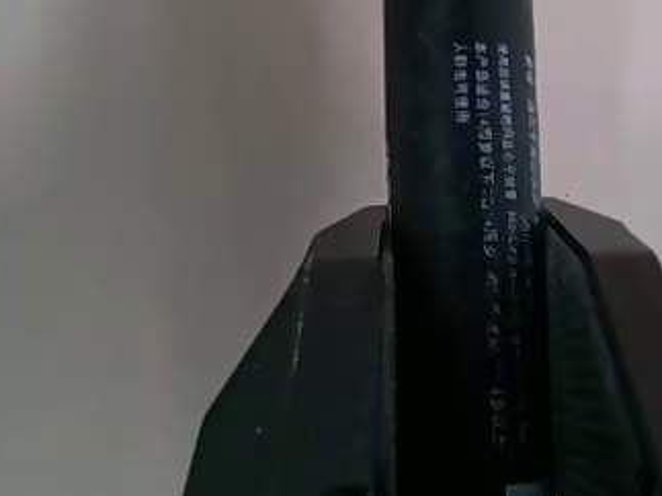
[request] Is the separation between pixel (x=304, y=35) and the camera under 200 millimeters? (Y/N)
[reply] Y.
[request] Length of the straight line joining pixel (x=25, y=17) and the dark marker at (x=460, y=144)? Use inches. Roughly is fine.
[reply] 3 inches.
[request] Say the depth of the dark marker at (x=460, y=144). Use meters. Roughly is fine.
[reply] 0.08 meters.
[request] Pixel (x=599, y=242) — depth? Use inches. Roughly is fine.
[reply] 3 inches.
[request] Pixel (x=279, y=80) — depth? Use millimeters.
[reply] 119 millimeters.
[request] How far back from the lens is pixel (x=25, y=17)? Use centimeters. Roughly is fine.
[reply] 12 centimeters.
